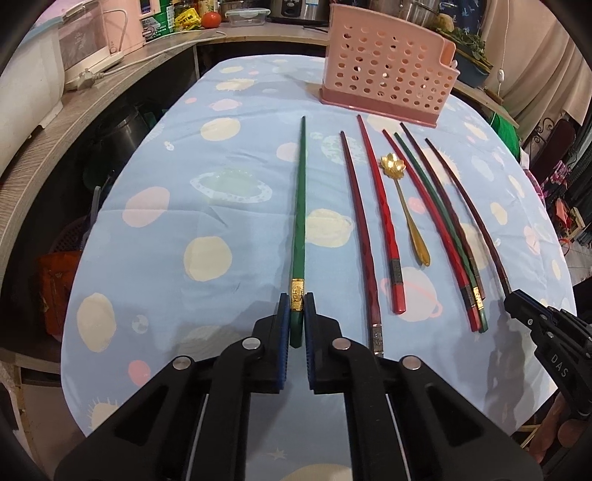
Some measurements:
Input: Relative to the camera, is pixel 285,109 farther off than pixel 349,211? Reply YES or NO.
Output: YES
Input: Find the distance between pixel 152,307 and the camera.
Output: 126 mm
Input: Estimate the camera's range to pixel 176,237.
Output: 153 mm
